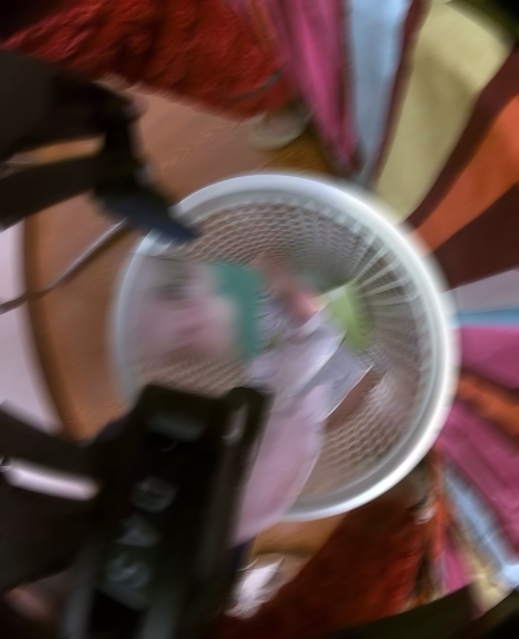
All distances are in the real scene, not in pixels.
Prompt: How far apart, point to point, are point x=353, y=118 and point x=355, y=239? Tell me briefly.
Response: Somewhere around 8.1 cm.

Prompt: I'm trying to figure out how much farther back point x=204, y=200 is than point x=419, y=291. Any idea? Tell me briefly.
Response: Something like 2.8 cm.

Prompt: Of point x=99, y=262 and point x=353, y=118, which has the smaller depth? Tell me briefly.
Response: Closer: point x=353, y=118

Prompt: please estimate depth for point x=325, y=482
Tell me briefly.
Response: Approximately 16.1 cm.

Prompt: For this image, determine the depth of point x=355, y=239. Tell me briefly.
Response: 14.9 cm.

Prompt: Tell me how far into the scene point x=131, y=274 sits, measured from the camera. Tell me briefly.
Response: Close to 16.8 cm.

